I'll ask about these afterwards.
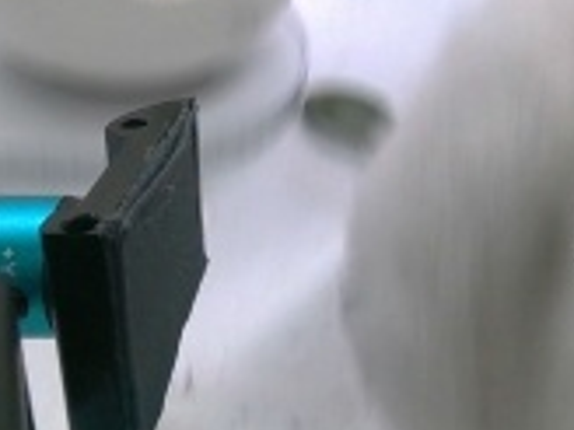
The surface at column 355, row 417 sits 0.21 metres from the camera.
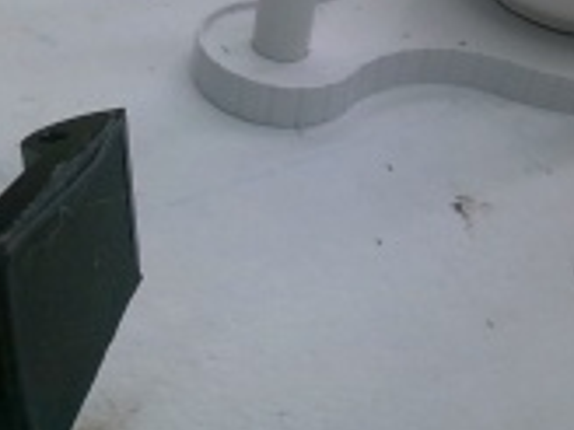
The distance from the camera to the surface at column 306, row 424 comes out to 0.17 metres.
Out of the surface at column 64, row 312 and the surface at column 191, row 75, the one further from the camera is the surface at column 191, row 75.
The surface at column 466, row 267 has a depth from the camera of 0.21 metres.
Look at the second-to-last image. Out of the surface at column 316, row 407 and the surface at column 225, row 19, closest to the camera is the surface at column 316, row 407.
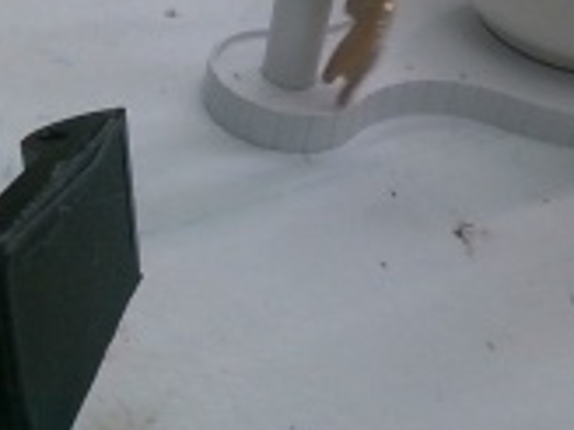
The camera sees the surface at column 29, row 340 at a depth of 0.08 metres.
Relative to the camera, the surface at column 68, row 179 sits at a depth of 0.08 metres.
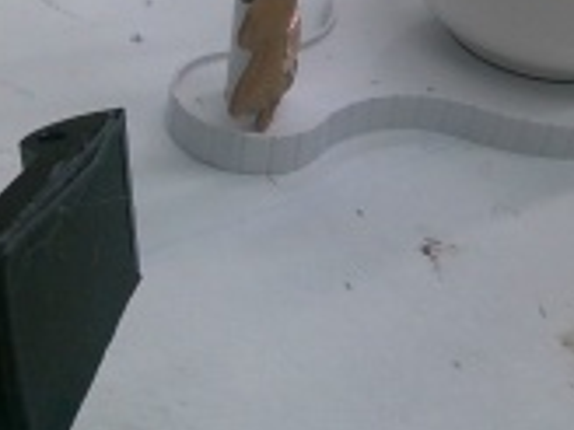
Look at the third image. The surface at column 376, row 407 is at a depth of 0.19 metres.
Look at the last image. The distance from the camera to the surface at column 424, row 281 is 0.23 metres.
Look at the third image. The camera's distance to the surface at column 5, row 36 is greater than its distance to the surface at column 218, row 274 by 0.07 metres.
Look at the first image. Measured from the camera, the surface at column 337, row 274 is 0.25 metres away.
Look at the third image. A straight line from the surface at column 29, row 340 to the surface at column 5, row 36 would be 0.23 metres long.
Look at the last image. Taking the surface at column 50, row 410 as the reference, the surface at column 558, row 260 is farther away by 0.16 metres.
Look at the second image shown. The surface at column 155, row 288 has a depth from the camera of 0.19 metres.
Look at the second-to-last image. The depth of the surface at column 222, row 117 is 0.26 metres.
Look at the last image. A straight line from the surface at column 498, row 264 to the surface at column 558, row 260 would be 0.02 metres long.
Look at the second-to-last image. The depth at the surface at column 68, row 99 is 0.26 metres.
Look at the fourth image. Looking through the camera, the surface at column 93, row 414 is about 0.18 metres away.
